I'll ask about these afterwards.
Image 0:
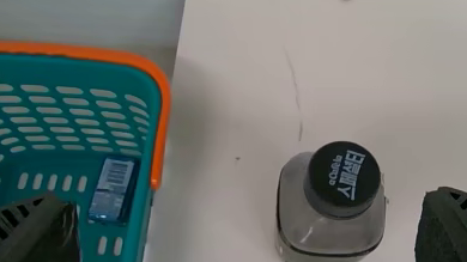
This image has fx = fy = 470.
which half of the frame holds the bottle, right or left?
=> right
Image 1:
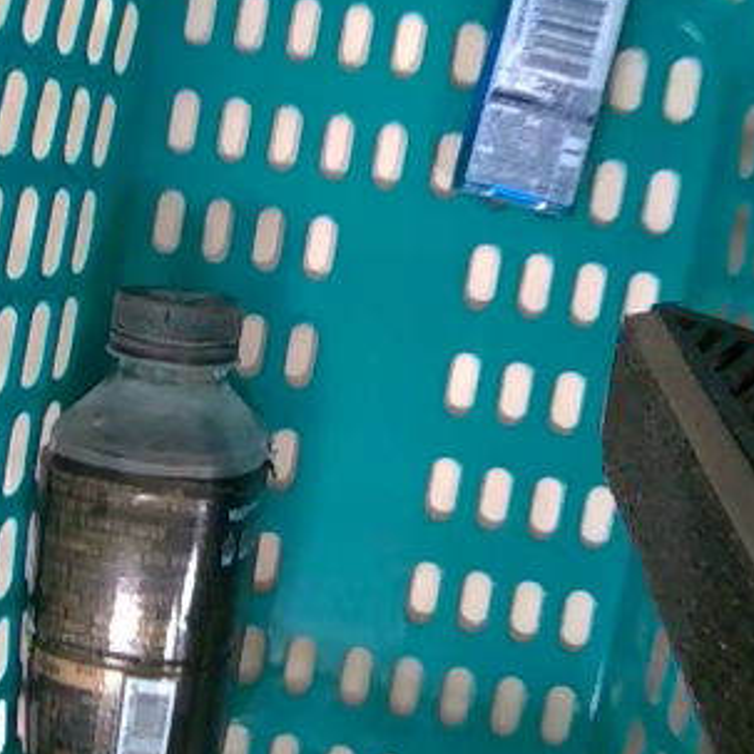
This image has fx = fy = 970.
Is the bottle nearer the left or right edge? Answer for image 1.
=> left
